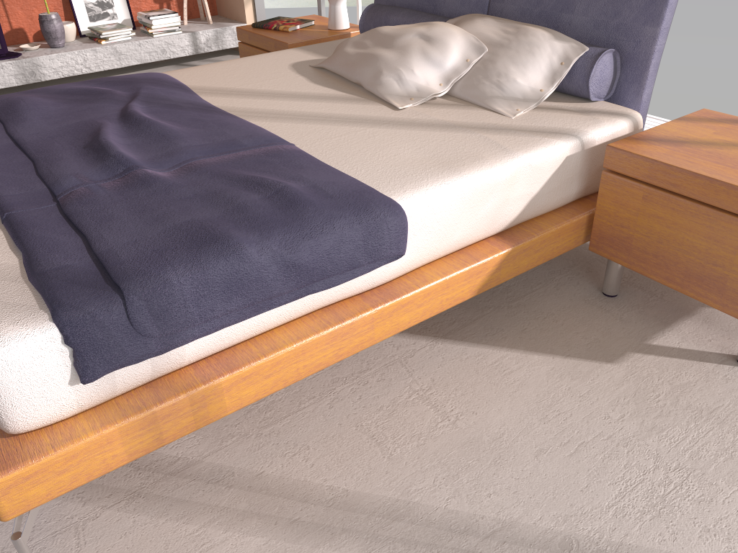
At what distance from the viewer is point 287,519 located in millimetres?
1543

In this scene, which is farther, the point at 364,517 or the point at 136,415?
the point at 364,517

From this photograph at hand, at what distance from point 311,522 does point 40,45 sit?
488 centimetres

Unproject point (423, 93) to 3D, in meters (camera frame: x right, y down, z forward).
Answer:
(0.21, -0.70, 2.44)

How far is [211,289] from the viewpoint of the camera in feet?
4.73

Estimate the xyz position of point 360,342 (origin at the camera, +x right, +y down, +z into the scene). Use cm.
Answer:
(-2, 18, 177)

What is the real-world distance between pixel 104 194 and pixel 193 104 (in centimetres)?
87

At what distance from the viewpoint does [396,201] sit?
5.74ft

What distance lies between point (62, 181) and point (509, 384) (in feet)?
4.69

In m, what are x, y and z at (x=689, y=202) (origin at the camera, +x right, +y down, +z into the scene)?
(0.94, -0.22, 1.87)

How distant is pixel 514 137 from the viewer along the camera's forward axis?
2092mm

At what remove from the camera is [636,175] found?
77.8 inches

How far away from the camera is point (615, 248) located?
2.14 meters

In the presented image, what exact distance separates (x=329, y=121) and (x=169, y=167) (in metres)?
0.65

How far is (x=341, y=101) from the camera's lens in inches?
98.0

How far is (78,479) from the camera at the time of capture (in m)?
1.40

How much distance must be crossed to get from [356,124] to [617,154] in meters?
0.88

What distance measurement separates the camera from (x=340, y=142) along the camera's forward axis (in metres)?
2.11

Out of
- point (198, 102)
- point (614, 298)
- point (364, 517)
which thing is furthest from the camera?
point (198, 102)

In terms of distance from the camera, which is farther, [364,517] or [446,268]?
[446,268]

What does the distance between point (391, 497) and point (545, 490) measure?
0.38m

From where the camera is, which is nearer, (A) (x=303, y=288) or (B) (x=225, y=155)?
(A) (x=303, y=288)

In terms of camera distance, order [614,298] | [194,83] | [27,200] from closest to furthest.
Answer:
[27,200] → [614,298] → [194,83]
